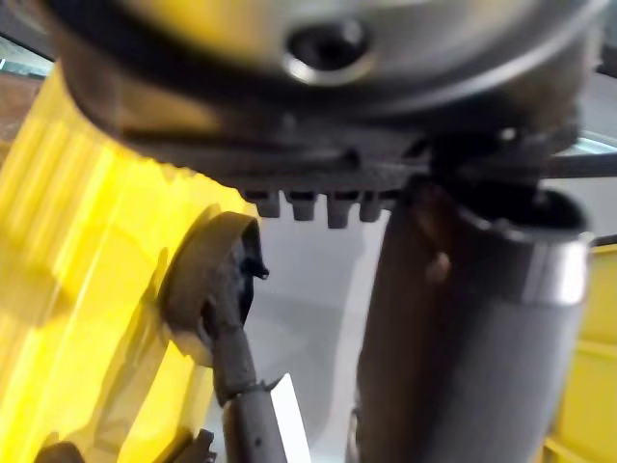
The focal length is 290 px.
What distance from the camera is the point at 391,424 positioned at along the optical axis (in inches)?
2.45

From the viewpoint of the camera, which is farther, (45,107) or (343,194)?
(45,107)

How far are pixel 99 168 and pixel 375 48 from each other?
16.2 centimetres

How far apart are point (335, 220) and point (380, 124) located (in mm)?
87

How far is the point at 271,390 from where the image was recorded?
226 millimetres

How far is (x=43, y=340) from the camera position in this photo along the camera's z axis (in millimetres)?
142

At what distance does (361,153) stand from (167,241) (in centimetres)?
21.8

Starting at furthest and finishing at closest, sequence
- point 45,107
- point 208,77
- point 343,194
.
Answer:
point 45,107
point 343,194
point 208,77

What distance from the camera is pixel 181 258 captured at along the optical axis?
0.26 metres

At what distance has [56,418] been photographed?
160 mm

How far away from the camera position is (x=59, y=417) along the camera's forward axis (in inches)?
6.40

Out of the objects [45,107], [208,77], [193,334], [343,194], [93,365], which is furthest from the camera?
[193,334]

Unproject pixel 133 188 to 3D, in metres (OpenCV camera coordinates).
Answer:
(-0.114, -0.035, 0.175)

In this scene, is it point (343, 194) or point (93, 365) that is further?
point (93, 365)

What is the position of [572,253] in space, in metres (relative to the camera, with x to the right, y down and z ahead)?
(0.036, 0.001, 0.042)

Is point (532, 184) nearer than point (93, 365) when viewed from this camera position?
Yes

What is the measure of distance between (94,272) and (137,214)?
0.04 meters

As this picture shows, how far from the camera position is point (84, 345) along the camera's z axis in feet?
0.55

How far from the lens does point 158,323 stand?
0.822 feet

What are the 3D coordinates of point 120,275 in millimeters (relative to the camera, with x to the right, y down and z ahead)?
(-127, 18, 183)

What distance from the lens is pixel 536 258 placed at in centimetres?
4.2

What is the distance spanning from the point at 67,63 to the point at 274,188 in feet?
0.15
